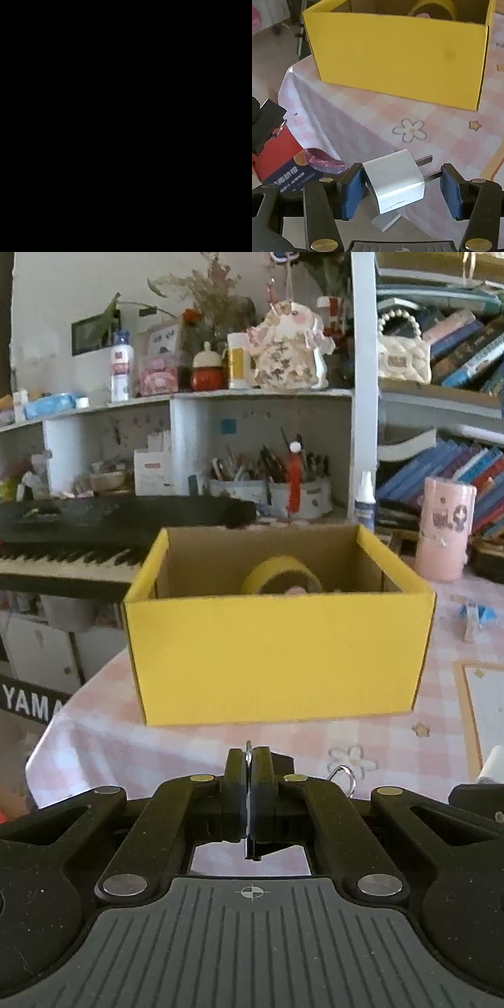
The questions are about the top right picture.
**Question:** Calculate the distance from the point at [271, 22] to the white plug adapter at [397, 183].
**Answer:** about 2.787 meters

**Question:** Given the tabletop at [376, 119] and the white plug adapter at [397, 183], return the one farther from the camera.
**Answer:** the tabletop

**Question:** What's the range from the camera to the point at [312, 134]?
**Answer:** about 0.576 meters

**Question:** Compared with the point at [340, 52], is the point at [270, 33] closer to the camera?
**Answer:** no

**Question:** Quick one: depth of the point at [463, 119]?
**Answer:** about 0.318 meters

